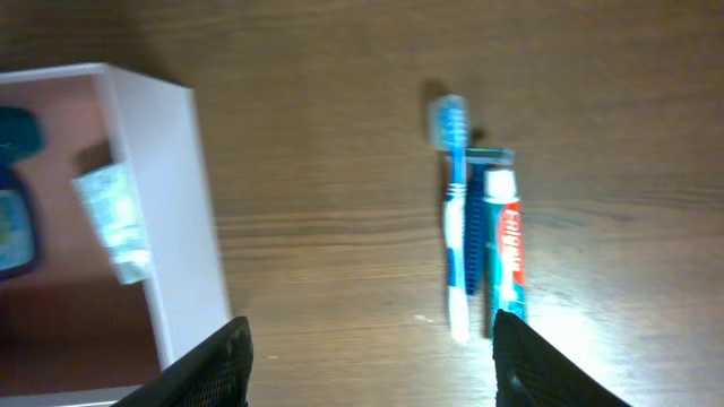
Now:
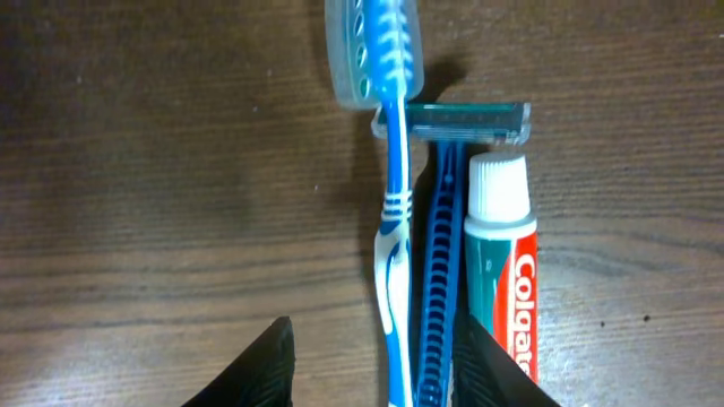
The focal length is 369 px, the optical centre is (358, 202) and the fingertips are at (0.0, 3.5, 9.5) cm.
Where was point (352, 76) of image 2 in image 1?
[438, 138]
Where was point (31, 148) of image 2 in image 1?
[302, 166]
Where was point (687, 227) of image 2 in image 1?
[596, 205]
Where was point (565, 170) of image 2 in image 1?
[533, 176]
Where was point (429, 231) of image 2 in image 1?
[470, 202]
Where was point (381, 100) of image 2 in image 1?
[450, 147]
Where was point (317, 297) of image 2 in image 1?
[417, 234]
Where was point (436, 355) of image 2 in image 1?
[474, 261]
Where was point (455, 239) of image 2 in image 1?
[482, 205]
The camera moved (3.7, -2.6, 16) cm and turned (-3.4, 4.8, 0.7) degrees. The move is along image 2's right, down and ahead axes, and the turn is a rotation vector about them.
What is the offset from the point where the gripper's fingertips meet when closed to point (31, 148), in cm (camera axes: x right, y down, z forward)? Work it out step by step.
Same point in image 1: (302, 166)
Lens distortion: small
With the camera's turn undone = (302, 166) rotated by (3.4, -4.8, -0.7) degrees = (269, 144)
Disparity in x = 269 − 31 = 238 px
Pixels from centre = 269 − 358 = -89 px
Depth = (focal length × move right − pixels from centre × move ahead) ÷ disparity = (369 × 3.7 − (-89) × 16) ÷ 238 = (1365.3 − (-1424)) ÷ 238 = 2789.3 ÷ 238 = 11.7 cm
Right of the camera = (x − centre x) × depth ÷ focal length = (31 − 358) × 11.7 ÷ 369 = -10.4 cm
Down from the camera = (y − centre y) × depth ÷ focal length = (148 − 202) × 11.7 ÷ 369 = -1.7 cm
Offset = (right, down, depth) − fingertips = (-10.4, -1.7, 11.7) − (0.0, 3.5, 9.5) = (-10.4, -5.2, 2.2) cm
Between the fingers? no
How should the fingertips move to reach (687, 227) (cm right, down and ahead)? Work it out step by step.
Same point in image 1: (596, 205)
Lens distortion: small
With the camera's turn undone = (596, 205) rotated by (3.4, -4.8, -0.7) degrees = (555, 181)
Disparity in x = 555 − 687 = -132 px
Pixels from centre = 555 − 358 = 197 px
Depth = (focal length × move right − pixels from centre × move ahead) ÷ disparity = (369 × 3.7 − 197 × 16) ÷ (-132) = (1365.3 − 3152) ÷ (-132) = -1786.7 ÷ (-132) = 13.5 cm
Right of the camera ≈ 12.2 cm
Down from the camera ≈ 1.0 cm
Offset = (right, down, depth) − fingertips = (12.2, 1.0, 13.5) − (0.0, 3.5, 9.5) = (12.2, -2.5, 4.0) cm
Between the fingers? no
